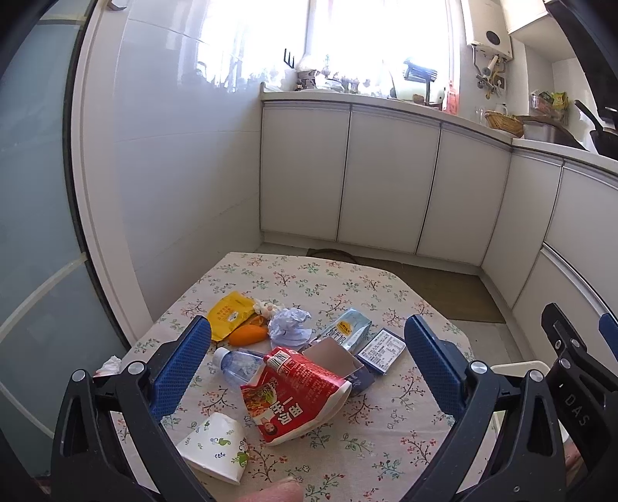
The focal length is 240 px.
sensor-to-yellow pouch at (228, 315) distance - 408 mm
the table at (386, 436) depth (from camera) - 230 mm
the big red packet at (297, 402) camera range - 223 mm
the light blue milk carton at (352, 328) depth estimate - 385 mm
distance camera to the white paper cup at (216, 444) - 182 mm
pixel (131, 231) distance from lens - 427 mm
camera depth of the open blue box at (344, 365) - 235 mm
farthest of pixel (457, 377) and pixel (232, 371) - Pixel (232, 371)
